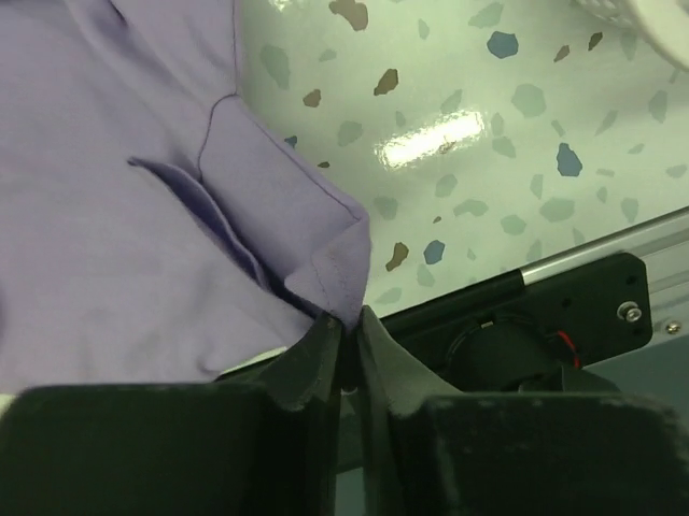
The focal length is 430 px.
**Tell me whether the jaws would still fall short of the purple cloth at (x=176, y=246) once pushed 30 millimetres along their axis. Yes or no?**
Yes.

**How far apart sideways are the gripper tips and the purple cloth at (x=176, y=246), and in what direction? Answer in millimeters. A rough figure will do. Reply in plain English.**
97 millimetres left to line up with the purple cloth at (x=176, y=246).

